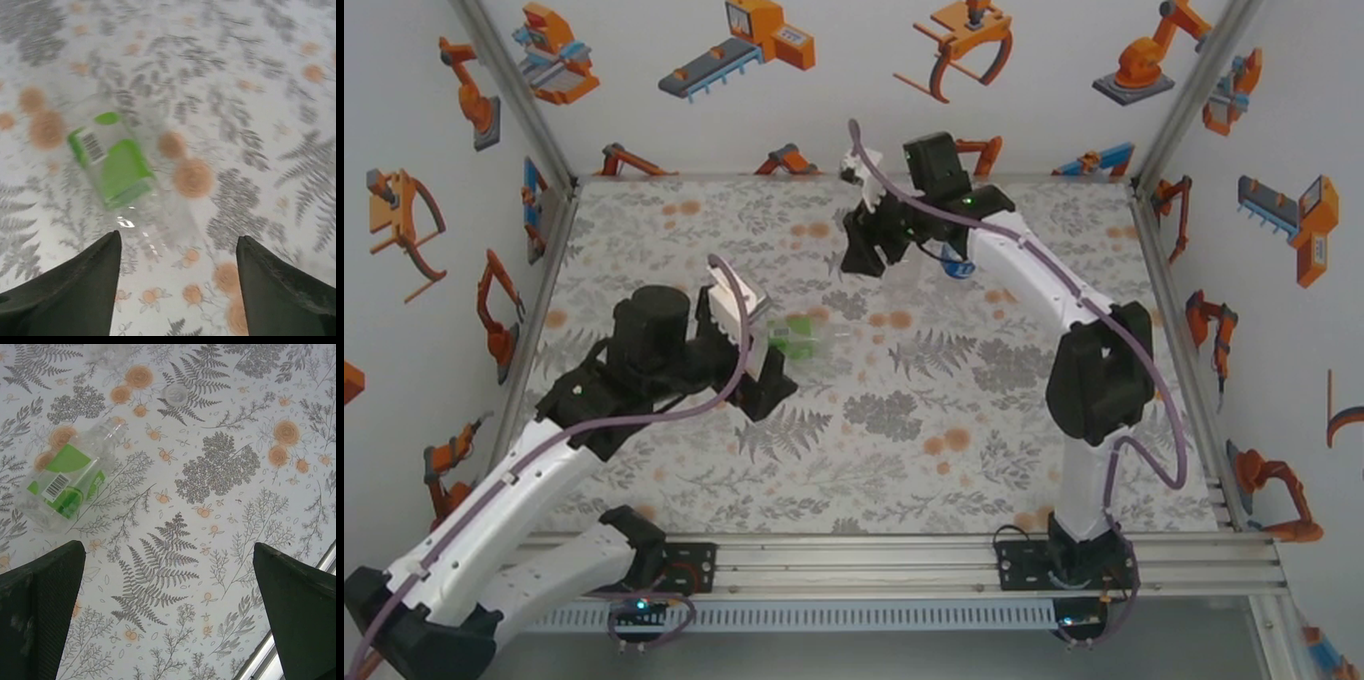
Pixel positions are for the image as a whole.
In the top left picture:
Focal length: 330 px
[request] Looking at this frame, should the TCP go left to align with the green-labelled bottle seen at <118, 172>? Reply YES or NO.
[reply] YES
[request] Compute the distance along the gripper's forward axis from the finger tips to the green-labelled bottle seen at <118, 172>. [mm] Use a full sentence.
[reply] The forward offset of the green-labelled bottle seen at <118, 172> from the gripper's fingertips along the gripper's axis is 125 mm.
